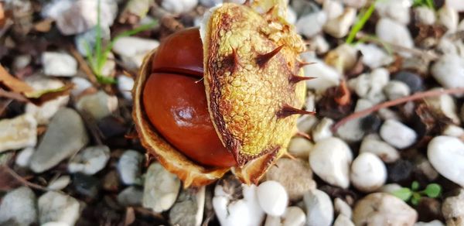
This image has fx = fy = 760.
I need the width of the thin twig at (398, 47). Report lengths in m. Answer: 0.002 m wide.
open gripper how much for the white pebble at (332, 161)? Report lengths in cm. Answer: I'd put it at 1.3 cm.
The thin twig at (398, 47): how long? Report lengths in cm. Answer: close to 3.0 cm
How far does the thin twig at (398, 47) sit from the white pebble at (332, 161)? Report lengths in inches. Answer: I get 2.3 in.
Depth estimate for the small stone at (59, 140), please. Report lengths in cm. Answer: I'd say 23.7 cm.
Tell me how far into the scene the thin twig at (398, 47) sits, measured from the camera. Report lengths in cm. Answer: The camera is 27.0 cm from the thin twig at (398, 47).
